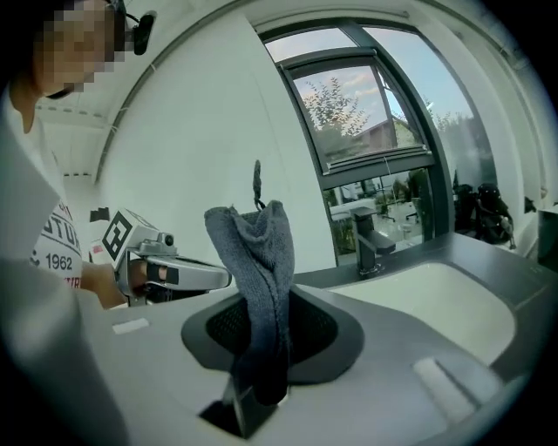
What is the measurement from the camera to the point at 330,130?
631 mm

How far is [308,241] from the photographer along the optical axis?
437mm

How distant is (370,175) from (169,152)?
1.091 m

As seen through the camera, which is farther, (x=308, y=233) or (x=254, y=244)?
(x=308, y=233)

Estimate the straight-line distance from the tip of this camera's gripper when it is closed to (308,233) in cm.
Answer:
34.7

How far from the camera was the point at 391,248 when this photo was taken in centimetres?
20.0

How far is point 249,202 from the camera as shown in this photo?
477mm

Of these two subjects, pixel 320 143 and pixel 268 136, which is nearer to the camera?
pixel 268 136

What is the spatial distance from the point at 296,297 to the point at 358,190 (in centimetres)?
81.2

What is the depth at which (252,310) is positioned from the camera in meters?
0.079

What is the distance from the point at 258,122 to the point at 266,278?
53.0 centimetres

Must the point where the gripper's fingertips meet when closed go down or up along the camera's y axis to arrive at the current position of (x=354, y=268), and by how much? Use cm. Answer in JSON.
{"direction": "down", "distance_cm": 9.9}

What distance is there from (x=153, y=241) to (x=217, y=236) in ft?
0.504

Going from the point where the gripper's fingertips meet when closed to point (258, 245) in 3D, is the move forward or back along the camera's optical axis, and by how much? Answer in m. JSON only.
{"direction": "back", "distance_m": 0.023}

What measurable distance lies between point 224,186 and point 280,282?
0.495m

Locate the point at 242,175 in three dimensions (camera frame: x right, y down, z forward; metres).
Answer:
(-0.125, -0.164, 0.470)

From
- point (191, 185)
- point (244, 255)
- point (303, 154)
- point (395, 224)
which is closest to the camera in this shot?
point (244, 255)

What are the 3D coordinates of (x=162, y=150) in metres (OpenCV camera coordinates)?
(-0.679, -0.414, 0.585)

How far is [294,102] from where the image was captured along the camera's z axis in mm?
575

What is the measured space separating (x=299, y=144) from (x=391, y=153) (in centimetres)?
55.4

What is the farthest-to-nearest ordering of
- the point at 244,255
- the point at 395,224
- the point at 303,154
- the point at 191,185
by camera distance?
the point at 395,224 > the point at 191,185 > the point at 303,154 > the point at 244,255

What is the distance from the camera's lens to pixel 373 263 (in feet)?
1.000

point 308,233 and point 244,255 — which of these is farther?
point 308,233

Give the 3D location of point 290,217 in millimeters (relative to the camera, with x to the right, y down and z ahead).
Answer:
(49, -7, 443)

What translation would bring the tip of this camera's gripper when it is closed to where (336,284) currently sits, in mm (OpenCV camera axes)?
(175, 127, 217)

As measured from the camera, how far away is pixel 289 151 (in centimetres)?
41.3

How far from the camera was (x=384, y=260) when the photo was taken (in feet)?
1.089
